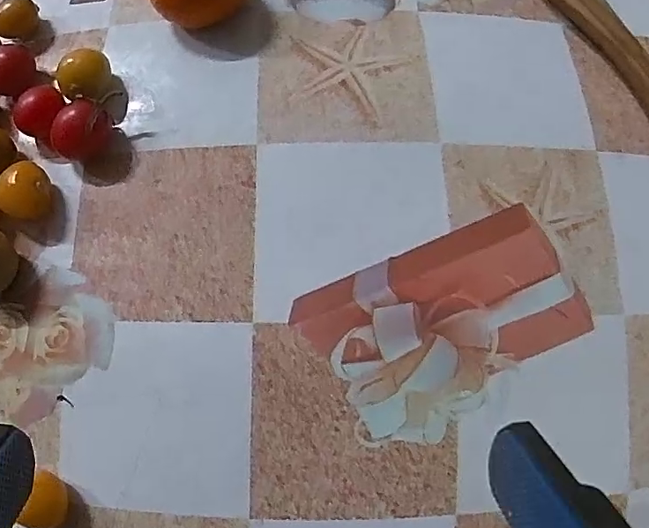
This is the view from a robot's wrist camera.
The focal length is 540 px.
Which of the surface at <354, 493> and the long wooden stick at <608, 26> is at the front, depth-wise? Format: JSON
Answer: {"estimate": "surface at <354, 493>"}
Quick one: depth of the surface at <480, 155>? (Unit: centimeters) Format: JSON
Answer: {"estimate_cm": 18.8}
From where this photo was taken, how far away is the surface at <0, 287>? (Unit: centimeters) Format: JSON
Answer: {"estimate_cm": 16.3}
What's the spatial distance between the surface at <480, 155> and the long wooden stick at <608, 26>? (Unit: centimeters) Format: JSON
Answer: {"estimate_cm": 9.1}
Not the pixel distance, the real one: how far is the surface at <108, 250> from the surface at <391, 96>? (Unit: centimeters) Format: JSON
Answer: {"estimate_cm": 11.6}
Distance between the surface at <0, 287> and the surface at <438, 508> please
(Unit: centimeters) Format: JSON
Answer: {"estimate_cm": 16.4}
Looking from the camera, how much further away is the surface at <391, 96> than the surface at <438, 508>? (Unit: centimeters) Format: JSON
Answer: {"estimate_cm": 3.7}
